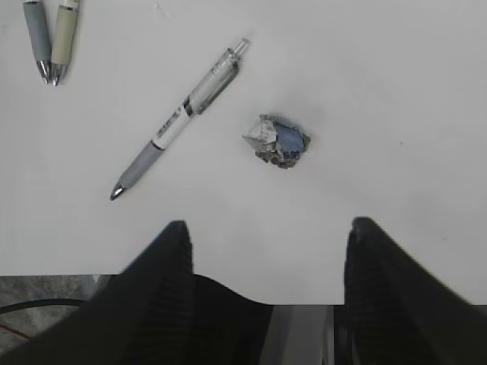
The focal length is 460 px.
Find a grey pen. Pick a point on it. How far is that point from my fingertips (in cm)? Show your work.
Where the fingertips would meet: pixel (265, 232), depth ≈ 12.1 cm
Grey pen: pixel (225, 69), depth ≈ 30.3 cm
Ahead = object depth - fingertip depth = 30.3 - 12.1 = 18.2 cm
Right of the fingertips ≈ -2.8 cm
Down from the fingertips ≈ -6.9 cm
Straight-line distance = √(ahead² + right² + down²) = √(18.2² + (-2.8)² + (-6.9)²) = 19.7 cm
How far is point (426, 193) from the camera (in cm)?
30.4
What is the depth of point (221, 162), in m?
0.323
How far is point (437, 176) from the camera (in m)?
0.302
